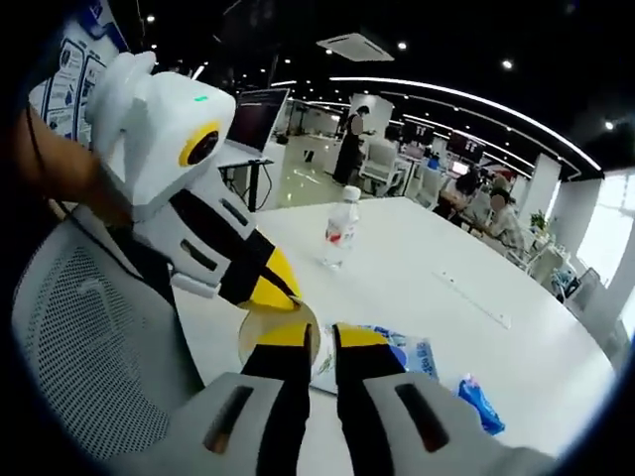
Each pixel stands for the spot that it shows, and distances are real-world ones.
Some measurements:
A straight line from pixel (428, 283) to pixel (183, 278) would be 0.52 meters long.
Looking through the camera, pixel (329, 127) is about 5.09 meters away.
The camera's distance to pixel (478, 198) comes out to 1.90 meters.
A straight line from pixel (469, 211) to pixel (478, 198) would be 0.19 meters long.
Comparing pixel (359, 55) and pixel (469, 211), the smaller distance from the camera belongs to pixel (469, 211).
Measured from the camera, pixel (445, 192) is 2.14 meters away.
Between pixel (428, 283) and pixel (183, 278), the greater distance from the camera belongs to pixel (428, 283).
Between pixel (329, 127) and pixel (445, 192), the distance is 3.97 meters.
